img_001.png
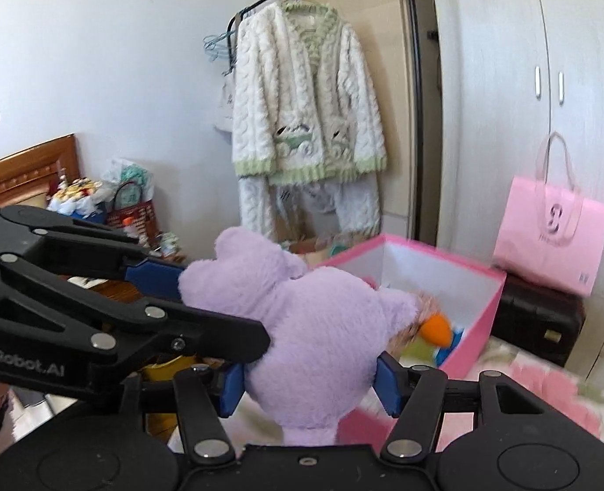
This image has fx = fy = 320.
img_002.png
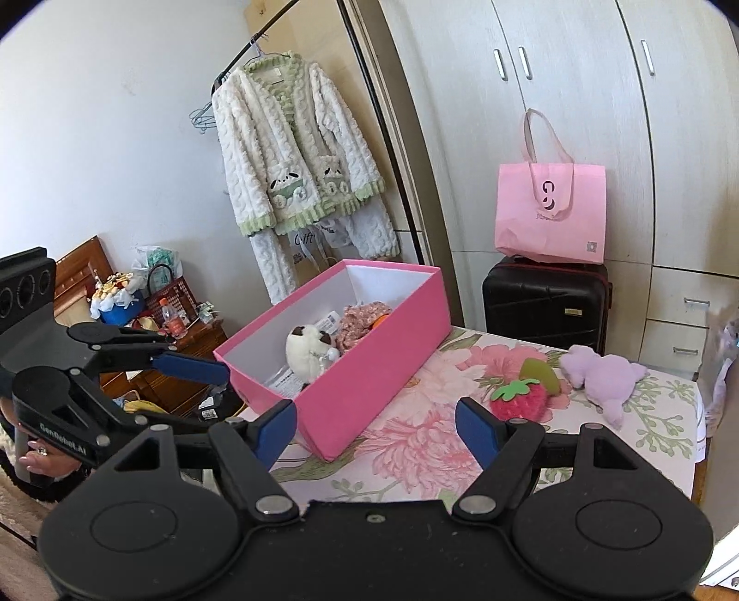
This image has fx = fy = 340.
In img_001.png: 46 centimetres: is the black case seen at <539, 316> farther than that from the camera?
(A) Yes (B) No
A

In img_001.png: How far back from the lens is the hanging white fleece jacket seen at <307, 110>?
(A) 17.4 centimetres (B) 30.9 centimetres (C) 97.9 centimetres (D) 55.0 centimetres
C

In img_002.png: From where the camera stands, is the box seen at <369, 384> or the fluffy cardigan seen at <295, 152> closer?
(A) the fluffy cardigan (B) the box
B

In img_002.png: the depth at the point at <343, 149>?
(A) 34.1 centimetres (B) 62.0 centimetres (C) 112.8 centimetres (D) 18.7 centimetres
C

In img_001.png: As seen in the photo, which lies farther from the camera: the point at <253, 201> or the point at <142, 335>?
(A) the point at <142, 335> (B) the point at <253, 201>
B

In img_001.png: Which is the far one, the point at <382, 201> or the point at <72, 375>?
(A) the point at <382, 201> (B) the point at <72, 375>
A

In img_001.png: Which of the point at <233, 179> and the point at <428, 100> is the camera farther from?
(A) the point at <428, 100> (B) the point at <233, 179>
B

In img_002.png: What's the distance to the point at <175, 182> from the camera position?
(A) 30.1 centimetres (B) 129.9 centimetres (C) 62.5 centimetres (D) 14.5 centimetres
B

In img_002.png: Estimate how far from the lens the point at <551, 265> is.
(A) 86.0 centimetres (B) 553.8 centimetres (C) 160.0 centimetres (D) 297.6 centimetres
A

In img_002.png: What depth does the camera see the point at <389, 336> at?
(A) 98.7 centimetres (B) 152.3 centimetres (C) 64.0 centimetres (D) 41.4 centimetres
D

